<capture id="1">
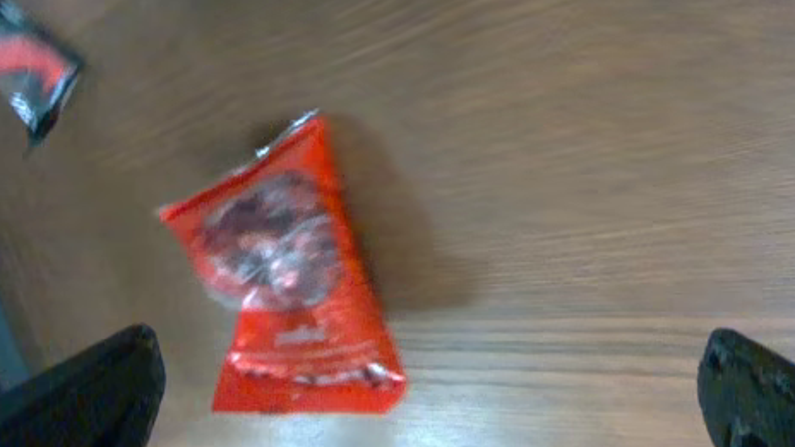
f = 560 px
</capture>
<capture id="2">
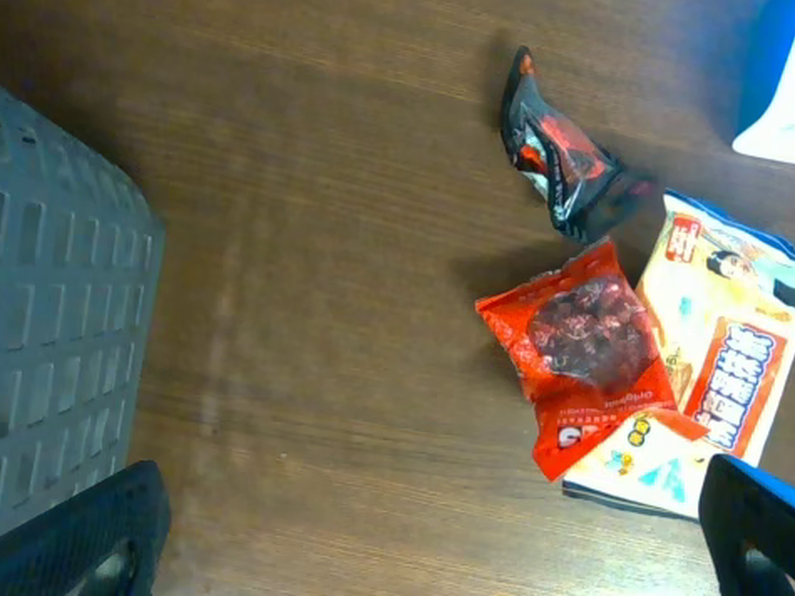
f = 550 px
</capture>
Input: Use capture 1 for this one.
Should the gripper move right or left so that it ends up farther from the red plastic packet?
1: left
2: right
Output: 2
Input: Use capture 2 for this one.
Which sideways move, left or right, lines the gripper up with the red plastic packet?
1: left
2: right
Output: 2
